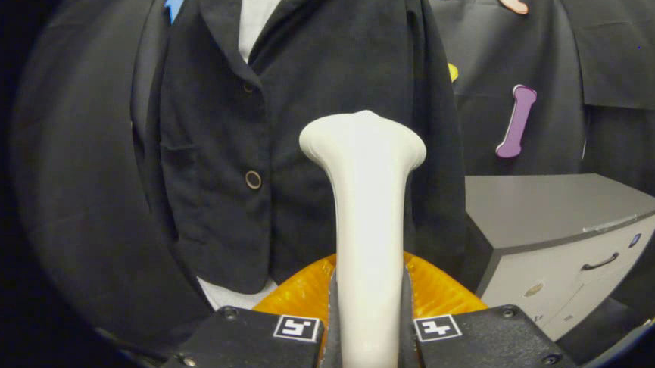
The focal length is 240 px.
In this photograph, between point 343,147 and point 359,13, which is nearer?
point 343,147

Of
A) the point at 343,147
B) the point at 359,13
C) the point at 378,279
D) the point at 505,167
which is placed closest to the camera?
the point at 378,279

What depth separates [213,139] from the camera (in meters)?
0.284

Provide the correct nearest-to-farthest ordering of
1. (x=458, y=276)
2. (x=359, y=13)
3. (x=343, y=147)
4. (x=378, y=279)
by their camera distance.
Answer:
(x=378, y=279)
(x=343, y=147)
(x=359, y=13)
(x=458, y=276)

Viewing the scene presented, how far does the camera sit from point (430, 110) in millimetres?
280

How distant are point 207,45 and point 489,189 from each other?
0.554 metres

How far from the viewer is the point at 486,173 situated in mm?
709

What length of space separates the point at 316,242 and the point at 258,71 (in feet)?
0.820

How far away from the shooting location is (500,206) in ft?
1.037

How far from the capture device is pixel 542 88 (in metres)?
0.556

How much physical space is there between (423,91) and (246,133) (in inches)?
9.11

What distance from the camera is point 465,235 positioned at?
28.8 cm

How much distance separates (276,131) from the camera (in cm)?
27.4

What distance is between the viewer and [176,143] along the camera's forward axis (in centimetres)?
29.2

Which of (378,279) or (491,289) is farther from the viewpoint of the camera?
(491,289)

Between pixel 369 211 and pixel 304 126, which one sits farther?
pixel 304 126

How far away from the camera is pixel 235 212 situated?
29.6 cm

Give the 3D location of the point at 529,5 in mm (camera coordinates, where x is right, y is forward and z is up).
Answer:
(730, 408, 770)

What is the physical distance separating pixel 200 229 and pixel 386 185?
0.290 meters

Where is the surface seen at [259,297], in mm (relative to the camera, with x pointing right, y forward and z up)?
(-108, 314, -192)

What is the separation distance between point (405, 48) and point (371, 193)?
241mm

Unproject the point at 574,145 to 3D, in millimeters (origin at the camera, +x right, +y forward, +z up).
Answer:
(940, 561, 135)

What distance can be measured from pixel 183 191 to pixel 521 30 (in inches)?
42.99
